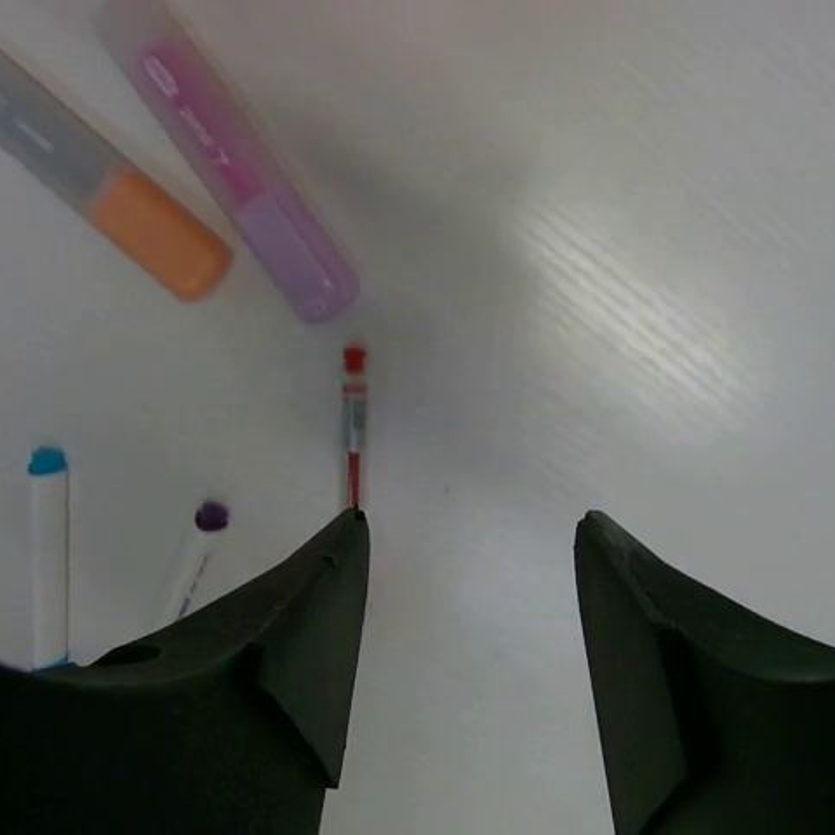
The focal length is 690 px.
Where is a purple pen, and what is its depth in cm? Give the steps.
Pixel: (160, 60)
Endpoints: (199, 174), (257, 133)
Span in pixels = √((257 − 199)² + (174 − 133)²) = 71 px
True span ≈ 2.4 cm
Distance = focal length × true span / span in pixels = 690 × 2.4 / 71 = 23.3 cm
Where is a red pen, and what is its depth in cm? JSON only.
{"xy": [357, 352], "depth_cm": 25.1}
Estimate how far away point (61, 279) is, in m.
0.245
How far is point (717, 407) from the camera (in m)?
0.261
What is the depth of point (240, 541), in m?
0.275
